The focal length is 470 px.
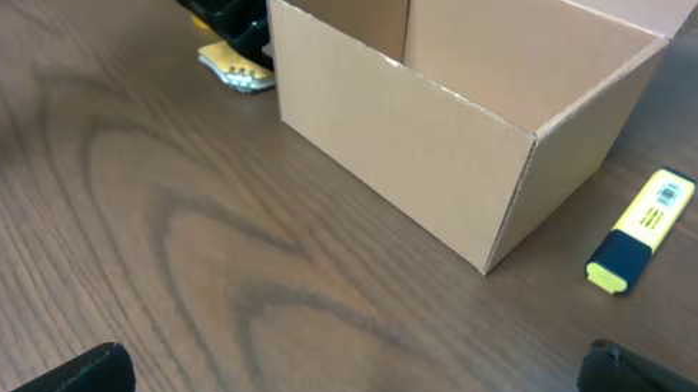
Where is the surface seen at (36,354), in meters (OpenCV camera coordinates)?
(-0.157, 0.080, 0.230)

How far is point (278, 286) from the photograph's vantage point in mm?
257

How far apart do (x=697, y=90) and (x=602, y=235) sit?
0.702ft

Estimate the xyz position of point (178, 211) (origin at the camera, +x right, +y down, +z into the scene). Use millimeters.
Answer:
(-109, 10, 296)

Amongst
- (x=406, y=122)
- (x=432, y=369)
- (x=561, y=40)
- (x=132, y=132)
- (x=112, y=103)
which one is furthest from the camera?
(x=112, y=103)

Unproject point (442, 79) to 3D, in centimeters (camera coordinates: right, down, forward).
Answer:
(7.8, -9.8, 39.2)

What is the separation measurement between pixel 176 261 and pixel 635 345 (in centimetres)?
25.3

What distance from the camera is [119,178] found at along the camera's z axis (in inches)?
12.48

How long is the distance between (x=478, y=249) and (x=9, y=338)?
251mm

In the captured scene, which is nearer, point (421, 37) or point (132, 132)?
point (132, 132)

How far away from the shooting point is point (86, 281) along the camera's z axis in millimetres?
259

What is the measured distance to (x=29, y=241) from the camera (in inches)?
10.96

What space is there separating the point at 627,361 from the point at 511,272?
0.192 metres

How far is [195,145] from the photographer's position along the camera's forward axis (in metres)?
0.340

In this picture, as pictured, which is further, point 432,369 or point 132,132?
point 132,132

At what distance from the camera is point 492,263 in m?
0.260

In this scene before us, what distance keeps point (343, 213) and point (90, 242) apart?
0.155 metres

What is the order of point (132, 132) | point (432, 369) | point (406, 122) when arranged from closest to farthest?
point (432, 369), point (406, 122), point (132, 132)

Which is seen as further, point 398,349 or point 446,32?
point 446,32

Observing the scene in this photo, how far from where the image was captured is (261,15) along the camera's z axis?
326mm

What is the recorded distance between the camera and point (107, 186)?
310 mm

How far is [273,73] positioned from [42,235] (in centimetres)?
20.6

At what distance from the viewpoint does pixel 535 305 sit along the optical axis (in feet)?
0.822
